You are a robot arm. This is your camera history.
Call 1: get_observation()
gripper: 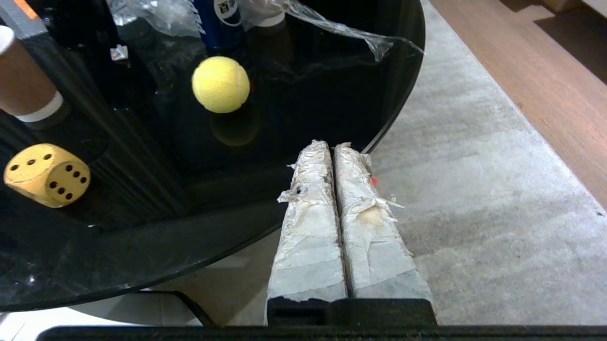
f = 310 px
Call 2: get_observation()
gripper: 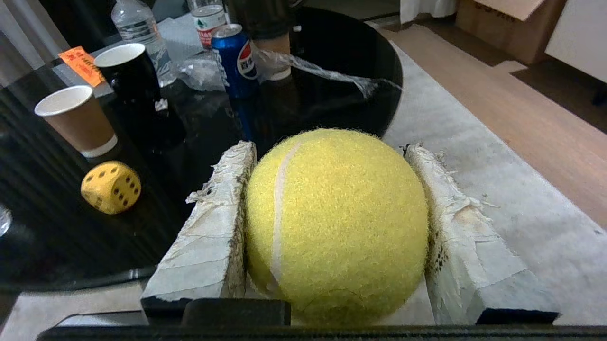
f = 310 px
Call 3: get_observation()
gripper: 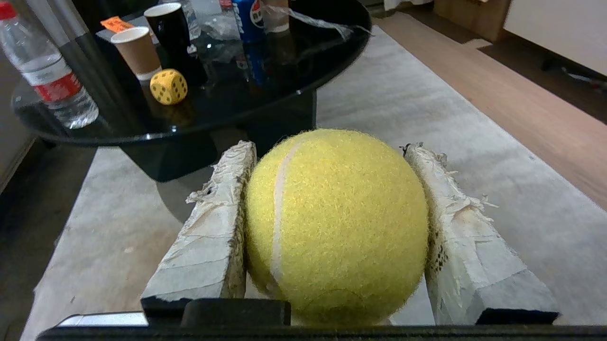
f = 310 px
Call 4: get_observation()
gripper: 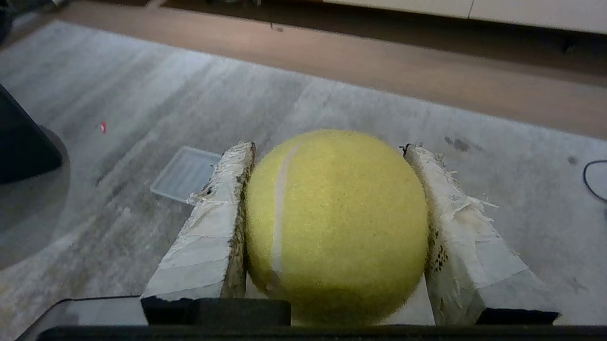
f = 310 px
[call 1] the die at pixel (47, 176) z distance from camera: 293 millimetres
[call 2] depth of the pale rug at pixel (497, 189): 874 millimetres
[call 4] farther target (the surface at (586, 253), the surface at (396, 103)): the surface at (396, 103)
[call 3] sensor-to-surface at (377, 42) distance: 1635 millimetres
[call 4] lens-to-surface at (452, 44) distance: 1186 millimetres
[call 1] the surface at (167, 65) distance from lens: 448 millimetres
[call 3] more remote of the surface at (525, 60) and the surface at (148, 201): the surface at (525, 60)
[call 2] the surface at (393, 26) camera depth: 1750 millimetres
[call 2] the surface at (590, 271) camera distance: 686 millimetres
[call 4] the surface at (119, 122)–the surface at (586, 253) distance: 1446 millimetres
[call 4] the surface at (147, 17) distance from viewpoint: 1634 millimetres
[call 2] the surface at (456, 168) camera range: 958 millimetres
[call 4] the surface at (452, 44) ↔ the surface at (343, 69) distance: 441 millimetres
